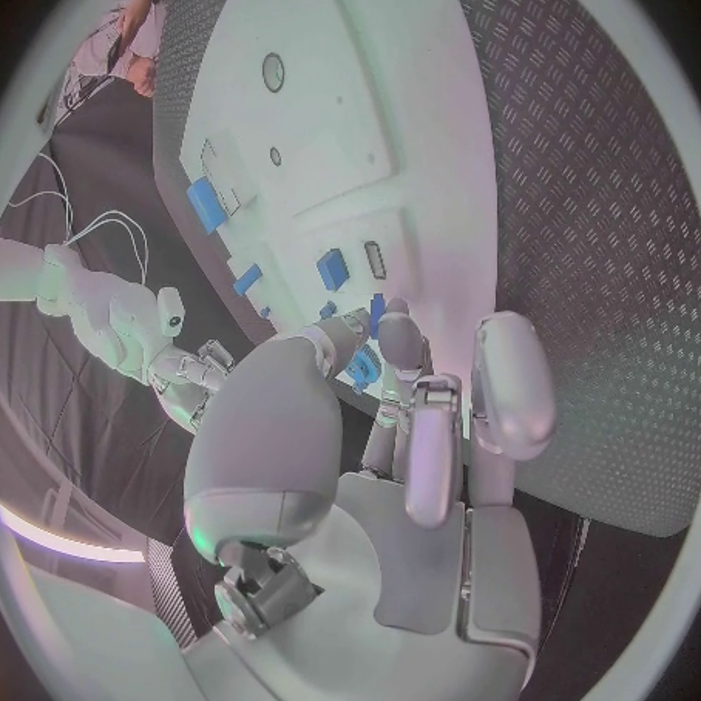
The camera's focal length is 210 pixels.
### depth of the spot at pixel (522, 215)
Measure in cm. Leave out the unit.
7.4

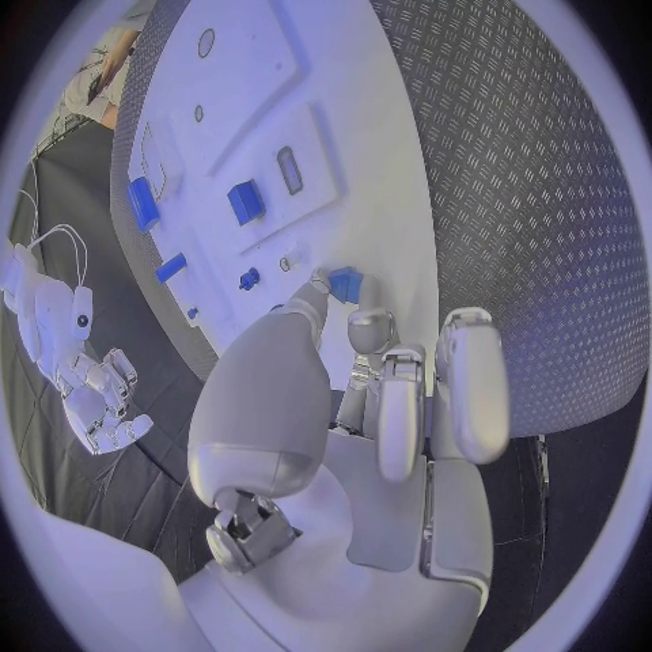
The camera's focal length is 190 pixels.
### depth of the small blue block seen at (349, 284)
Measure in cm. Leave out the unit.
11.9

